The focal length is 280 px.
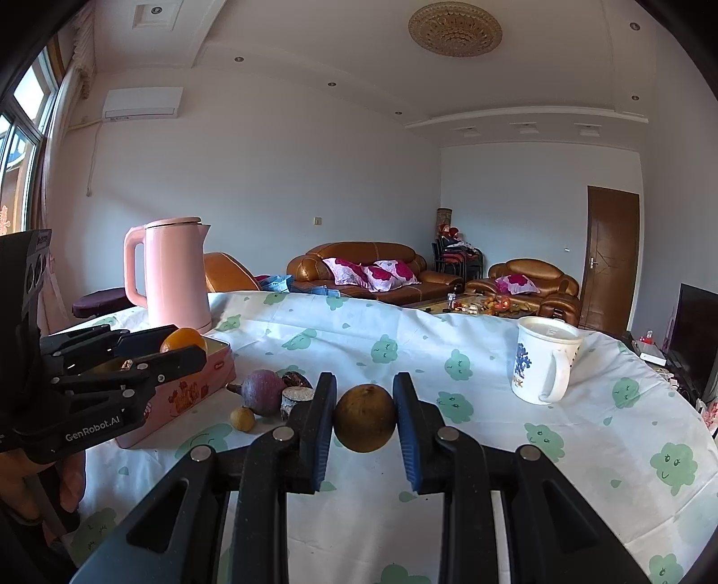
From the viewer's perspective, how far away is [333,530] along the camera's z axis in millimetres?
142

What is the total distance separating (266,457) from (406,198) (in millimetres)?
4304

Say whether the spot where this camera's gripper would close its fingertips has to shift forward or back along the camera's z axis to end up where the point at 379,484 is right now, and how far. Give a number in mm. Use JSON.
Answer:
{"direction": "forward", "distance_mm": 59}

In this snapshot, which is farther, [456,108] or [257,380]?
[456,108]

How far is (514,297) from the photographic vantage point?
2.764 m

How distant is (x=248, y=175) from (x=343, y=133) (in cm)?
140.1

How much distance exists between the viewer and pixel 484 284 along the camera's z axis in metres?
3.277

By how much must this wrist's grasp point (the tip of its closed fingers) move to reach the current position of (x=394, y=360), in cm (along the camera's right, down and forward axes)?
(4.9, 4.2, 28.8)

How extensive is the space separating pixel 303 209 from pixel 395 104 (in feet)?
6.587

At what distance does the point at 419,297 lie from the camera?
2919mm

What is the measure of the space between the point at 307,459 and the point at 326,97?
374.3cm

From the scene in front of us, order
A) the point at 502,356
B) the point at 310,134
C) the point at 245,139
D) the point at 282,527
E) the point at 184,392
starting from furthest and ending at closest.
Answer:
1. the point at 310,134
2. the point at 245,139
3. the point at 502,356
4. the point at 184,392
5. the point at 282,527

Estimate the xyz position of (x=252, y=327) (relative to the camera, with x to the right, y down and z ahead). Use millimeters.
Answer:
(-212, 36, 505)

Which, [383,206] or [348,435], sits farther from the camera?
[383,206]

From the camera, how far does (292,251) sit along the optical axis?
2903 millimetres

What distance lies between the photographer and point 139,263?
1805 mm

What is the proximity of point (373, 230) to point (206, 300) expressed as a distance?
10.901ft

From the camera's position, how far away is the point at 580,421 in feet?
0.773

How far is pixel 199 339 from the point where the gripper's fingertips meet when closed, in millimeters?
125

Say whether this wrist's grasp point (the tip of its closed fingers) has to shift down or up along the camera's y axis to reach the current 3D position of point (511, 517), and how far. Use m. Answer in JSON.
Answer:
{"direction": "down", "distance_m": 0.020}

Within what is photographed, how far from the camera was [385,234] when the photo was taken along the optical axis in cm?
377.9

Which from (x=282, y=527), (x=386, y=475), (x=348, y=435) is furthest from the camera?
(x=386, y=475)

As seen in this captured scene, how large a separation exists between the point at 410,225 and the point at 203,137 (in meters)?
3.152

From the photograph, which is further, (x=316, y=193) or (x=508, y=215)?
(x=508, y=215)

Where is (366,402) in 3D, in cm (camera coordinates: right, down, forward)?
(0.2, 3.6, 10.3)

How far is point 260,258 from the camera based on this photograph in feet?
8.744

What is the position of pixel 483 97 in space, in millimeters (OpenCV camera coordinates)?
(1532, -2679, 2460)
